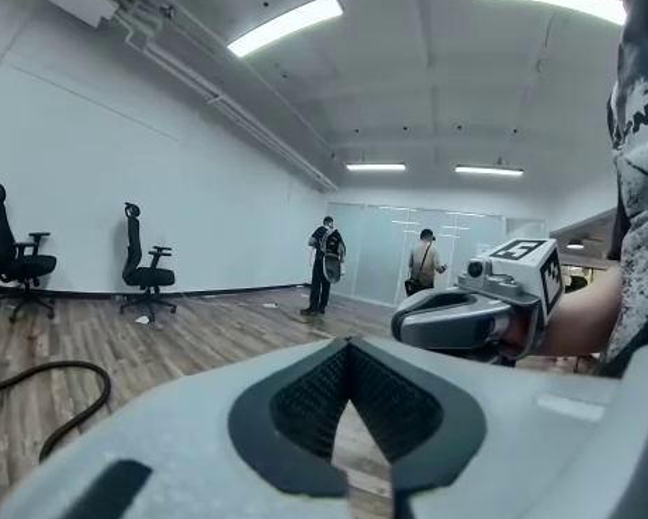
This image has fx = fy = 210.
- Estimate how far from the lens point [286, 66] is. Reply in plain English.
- In camera coordinates, point [286, 66] has a depth of 2.58m.
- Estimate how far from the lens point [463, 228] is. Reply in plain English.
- In camera coordinates, point [463, 228] has a depth of 4.05m.
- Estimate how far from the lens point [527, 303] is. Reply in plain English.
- In camera coordinates, point [527, 303] has a depth of 0.14m.
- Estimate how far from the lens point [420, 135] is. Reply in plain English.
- In camera coordinates, point [420, 135] has a depth of 3.55m.
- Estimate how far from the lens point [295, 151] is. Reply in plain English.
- In camera coordinates, point [295, 151] has a depth of 3.70m.
